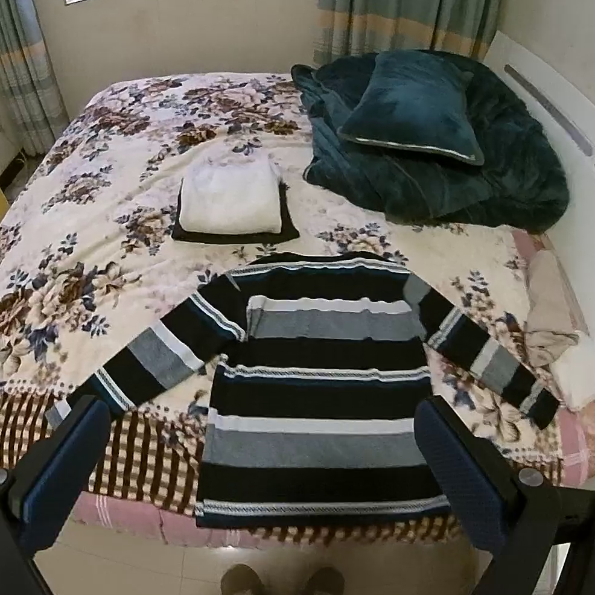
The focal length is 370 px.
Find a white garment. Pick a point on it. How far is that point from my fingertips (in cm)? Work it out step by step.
Where the fingertips would meet: at (257, 387), depth ≈ 13.1 cm
White garment: at (232, 194), depth ≈ 89.6 cm
Forward = object depth - fingertip depth = 89.6 - 13.1 = 76.5 cm
Right of the fingertips ≈ -6.4 cm
Down from the fingertips ≈ -27.5 cm
Total distance = √(forward² + right² + down²) = √(76.5² + (-6.4)² + (-27.5)²) = 81.5 cm
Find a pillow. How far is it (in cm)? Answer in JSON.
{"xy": [413, 101], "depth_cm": 88.6}
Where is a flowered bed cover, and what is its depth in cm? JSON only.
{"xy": [81, 264], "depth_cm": 88.0}
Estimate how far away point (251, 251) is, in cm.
90.7
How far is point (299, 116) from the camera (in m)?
1.245
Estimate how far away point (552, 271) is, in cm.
80.1
